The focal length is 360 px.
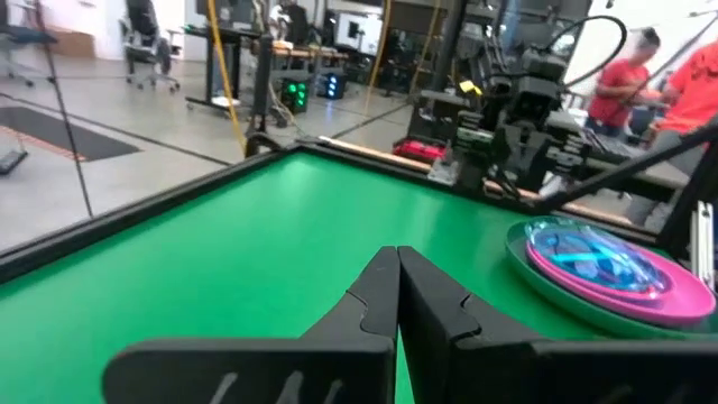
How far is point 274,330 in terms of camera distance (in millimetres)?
308

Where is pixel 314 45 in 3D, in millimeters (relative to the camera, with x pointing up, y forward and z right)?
(1944, 4377, -574)

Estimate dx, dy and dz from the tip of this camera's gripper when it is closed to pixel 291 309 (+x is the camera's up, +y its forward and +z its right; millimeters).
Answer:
(-76, 227, -76)

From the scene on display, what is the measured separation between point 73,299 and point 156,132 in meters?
3.504

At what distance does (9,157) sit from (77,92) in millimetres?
2178

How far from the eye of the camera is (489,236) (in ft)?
1.849

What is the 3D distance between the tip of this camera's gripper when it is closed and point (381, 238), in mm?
386

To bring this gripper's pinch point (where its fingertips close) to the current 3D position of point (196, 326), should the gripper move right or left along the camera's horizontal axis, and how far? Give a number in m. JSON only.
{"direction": "left", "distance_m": 0.146}

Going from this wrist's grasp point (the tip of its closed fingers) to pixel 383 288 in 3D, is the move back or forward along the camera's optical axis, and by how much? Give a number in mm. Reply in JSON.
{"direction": "back", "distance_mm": 33}

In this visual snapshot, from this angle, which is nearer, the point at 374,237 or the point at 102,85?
the point at 374,237

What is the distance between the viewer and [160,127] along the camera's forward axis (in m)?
3.458

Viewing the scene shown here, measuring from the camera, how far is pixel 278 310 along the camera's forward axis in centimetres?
33.2

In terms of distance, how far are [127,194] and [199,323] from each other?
230.3 centimetres

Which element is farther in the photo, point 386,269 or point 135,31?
point 135,31

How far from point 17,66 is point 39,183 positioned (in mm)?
3217

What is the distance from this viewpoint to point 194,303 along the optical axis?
32.0cm

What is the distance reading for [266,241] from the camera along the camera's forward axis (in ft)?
1.422

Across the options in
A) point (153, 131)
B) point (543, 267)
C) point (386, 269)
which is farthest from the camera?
point (153, 131)

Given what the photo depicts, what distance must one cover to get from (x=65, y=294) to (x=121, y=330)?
0.230ft

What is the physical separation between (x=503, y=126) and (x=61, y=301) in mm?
520

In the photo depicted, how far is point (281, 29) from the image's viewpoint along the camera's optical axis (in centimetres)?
415.9

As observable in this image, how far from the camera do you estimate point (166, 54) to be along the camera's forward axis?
16.256 ft

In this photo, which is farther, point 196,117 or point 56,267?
point 196,117

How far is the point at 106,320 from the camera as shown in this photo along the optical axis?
28.5 cm

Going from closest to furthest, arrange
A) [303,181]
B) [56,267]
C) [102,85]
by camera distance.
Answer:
[56,267]
[303,181]
[102,85]

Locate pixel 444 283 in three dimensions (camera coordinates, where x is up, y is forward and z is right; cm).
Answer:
(-1.7, 7.9, 1.8)

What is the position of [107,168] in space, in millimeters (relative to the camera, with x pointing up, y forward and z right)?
(256, 2458, -1742)
